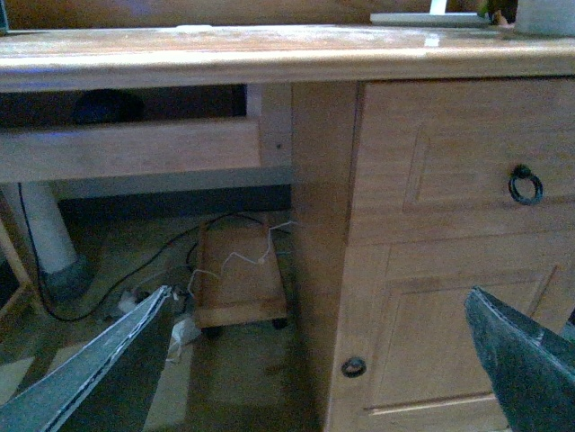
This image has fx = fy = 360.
- Estimate the camera's range to pixel (235, 300). Measure in m.
- around 0.991m
- What's the z-distance of pixel (481, 114) from the camera in m?
- around 0.369m
- Determine the distance from pixel (391, 111) to pixel (552, 92). Measure in m.
- around 0.169m
- Let me know the depth of pixel (386, 412). Measure in m.
- around 0.653m
- checking depth order, pixel (204, 340) or pixel (163, 76) nearer the camera?
- pixel (163, 76)
